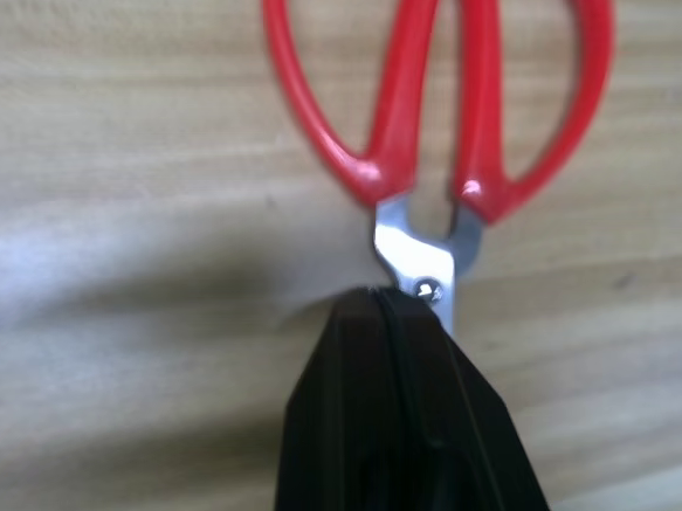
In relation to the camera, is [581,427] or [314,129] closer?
[314,129]

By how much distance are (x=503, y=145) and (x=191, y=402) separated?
0.093 meters

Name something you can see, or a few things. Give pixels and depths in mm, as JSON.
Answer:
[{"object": "pivot", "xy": [432, 289], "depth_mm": 105}]

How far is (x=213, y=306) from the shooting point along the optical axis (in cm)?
9.7

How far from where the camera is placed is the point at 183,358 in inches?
3.74

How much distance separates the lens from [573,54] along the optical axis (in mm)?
119

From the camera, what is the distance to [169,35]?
94 millimetres

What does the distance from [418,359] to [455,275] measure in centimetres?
4.2

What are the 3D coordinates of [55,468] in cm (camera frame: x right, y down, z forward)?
(-5.6, 4.2, 8.8)

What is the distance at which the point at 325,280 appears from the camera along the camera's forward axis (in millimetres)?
102

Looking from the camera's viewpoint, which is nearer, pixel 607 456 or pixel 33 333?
pixel 33 333

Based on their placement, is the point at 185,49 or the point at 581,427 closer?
the point at 185,49

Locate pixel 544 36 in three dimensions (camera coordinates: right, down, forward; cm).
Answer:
(5.2, -5.6, 11.7)

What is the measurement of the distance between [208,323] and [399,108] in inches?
2.46

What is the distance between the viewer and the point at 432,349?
73 millimetres

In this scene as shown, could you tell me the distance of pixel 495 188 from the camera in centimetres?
11.0

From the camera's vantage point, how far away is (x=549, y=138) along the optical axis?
11.7cm
